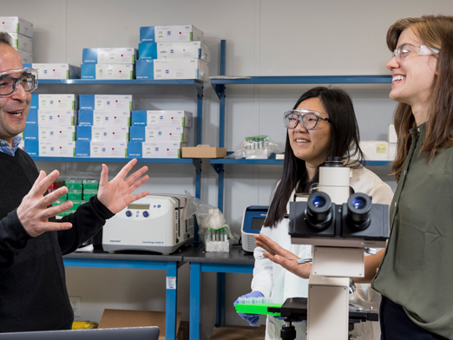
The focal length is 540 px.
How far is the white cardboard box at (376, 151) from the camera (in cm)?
327.7
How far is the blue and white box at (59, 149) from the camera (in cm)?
359.6
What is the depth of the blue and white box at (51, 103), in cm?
357.8
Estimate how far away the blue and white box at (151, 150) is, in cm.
346.9
